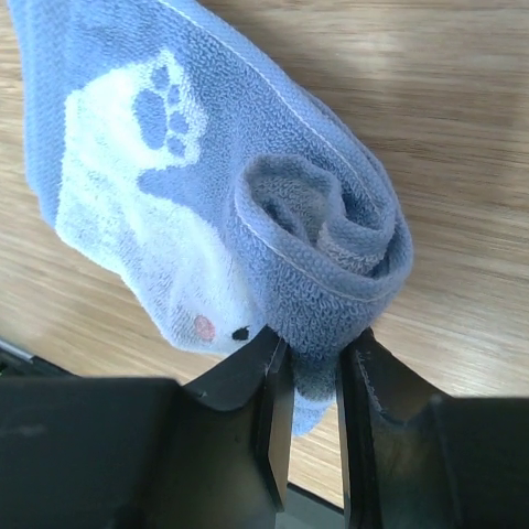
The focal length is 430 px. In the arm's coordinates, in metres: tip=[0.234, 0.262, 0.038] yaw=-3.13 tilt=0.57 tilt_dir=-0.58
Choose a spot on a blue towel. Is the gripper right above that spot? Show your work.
Blue towel: at (183, 164)
Where the gripper would land: (348, 277)
Error right in the picture: about -0.065 m
Error up in the picture: about 0.040 m
Picture right, in the arm's axes = (cos(yaw), sin(yaw)) = (cos(-3.13), sin(-3.13)) = (-1.000, -0.012)
Picture up, in the arm's axes = (-sin(yaw), cos(yaw)) = (0.012, -1.000)
Move = error right * picture right + error up * picture up = -0.065 * (-1.000, -0.012) + 0.040 * (0.012, -1.000) = (0.065, -0.039) m
Goal = tip + move = (0.234, 0.262) + (0.065, -0.039) = (0.299, 0.223) m
Distance to move = sqrt(0.065^2 + (-0.039)^2) = 0.076 m
Lined up (within 0.02 m)? 0.076 >= 0.02, so no
